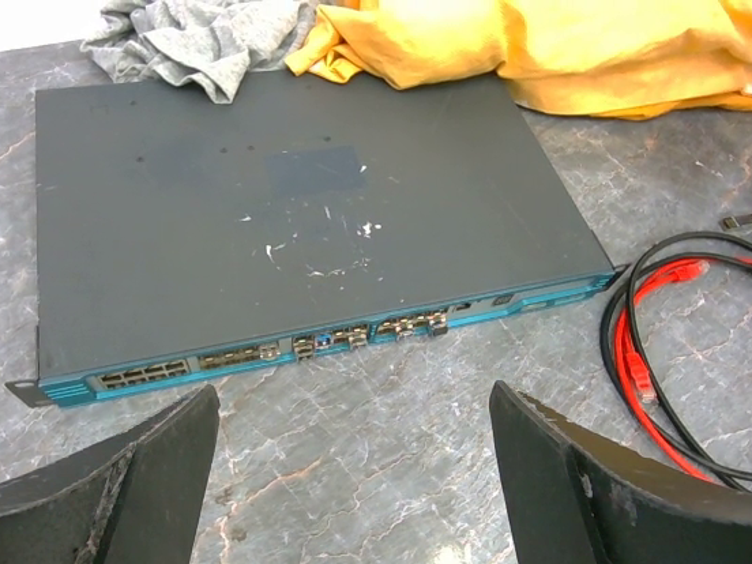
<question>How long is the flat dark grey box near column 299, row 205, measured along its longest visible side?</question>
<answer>438 mm.</answer>
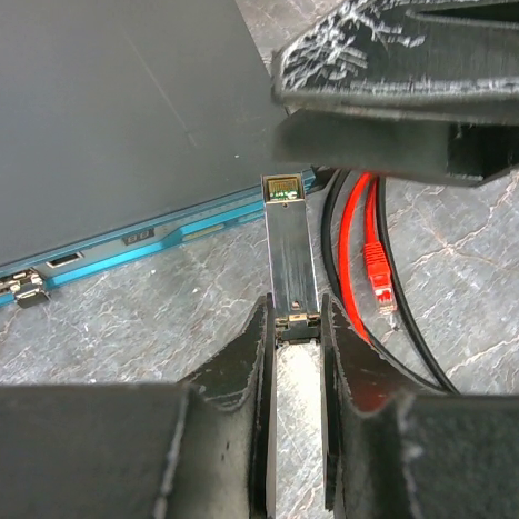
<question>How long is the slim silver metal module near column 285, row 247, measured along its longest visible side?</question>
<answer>53 mm.</answer>
